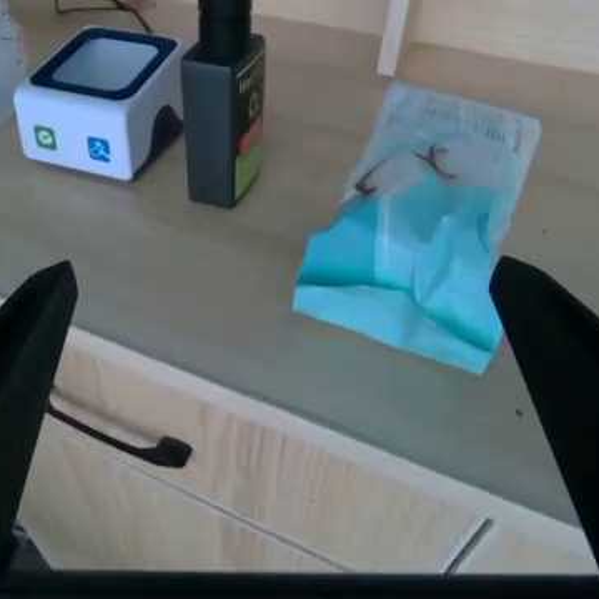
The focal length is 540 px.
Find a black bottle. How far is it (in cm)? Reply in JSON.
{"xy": [225, 57], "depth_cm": 30.4}
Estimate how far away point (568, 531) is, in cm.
21.3
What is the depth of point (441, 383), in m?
0.256
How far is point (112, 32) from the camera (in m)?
0.418
